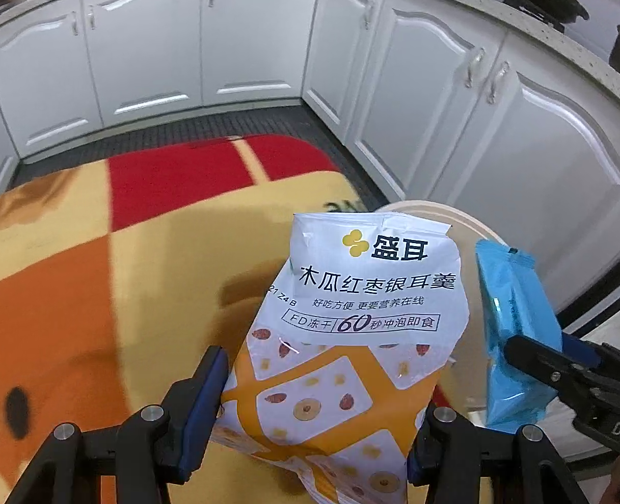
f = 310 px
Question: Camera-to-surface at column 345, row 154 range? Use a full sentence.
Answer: The distance between the lens and the surface at column 345, row 154 is 122.1 centimetres.

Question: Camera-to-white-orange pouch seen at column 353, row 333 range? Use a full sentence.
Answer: The distance between the lens and the white-orange pouch seen at column 353, row 333 is 9.9 centimetres.

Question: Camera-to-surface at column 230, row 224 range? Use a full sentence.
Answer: The distance between the lens and the surface at column 230, row 224 is 22.9 centimetres.

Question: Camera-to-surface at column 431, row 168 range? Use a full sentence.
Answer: The distance between the lens and the surface at column 431, row 168 is 78.7 centimetres.

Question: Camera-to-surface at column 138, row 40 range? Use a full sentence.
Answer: The distance between the lens and the surface at column 138, row 40 is 86.9 centimetres.

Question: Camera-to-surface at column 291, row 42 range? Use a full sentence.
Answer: The distance between the lens and the surface at column 291, row 42 is 114.9 centimetres.

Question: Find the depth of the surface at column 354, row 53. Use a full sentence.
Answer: The photo places the surface at column 354, row 53 at a depth of 92.9 centimetres.

